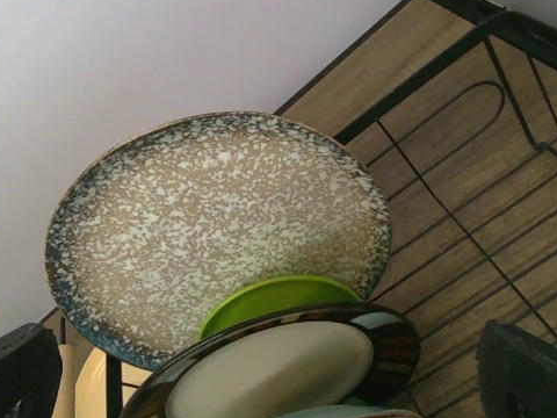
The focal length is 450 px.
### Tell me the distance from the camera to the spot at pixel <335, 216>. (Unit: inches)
15in.

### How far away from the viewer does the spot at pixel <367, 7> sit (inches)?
25in.

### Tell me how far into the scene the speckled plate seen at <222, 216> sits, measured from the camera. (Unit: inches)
14in.

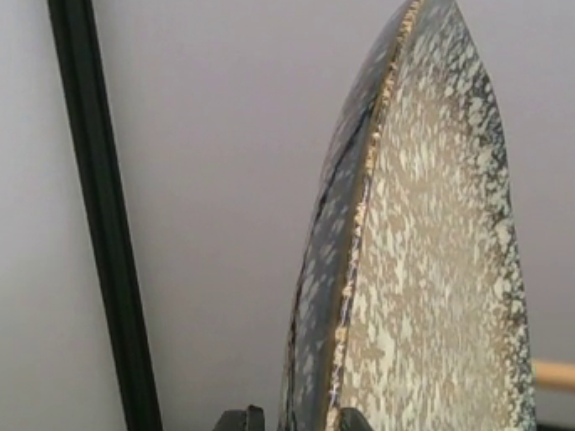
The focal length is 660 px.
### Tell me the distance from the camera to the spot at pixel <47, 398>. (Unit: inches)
24in.

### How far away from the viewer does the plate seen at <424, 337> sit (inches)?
7in.

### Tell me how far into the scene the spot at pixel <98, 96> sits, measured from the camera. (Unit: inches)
24in.

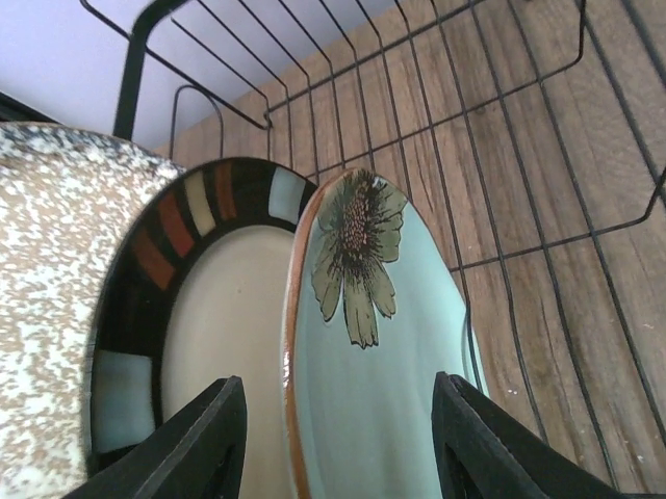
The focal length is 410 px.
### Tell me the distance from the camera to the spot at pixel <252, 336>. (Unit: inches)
8in.

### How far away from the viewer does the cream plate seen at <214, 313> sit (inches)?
7in.

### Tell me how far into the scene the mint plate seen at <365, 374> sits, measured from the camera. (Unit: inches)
6in.

